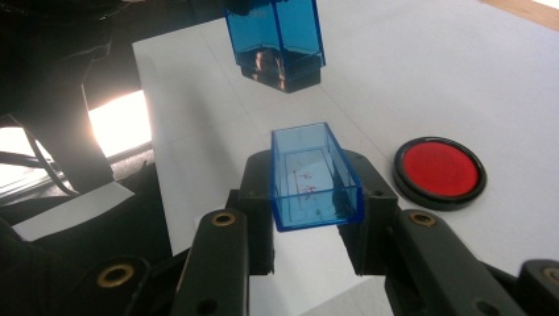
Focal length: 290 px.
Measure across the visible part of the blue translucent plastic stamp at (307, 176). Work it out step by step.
True span ≈ 2.4 cm
Edge pixels: (271, 182), (353, 170)
Span in the image = √((353 − 271)² + (182 − 170)²) = 83 px
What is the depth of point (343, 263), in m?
0.20
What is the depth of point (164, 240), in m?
0.24
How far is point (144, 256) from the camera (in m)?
0.23
